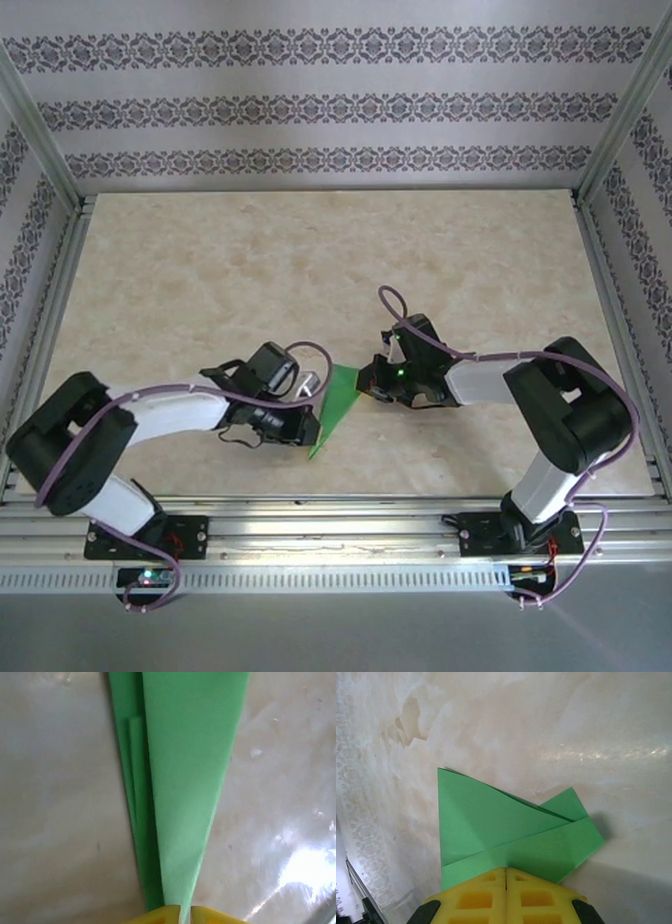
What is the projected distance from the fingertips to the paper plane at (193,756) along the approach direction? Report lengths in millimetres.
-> 20 mm.
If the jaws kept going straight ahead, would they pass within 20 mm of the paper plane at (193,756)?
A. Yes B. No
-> B
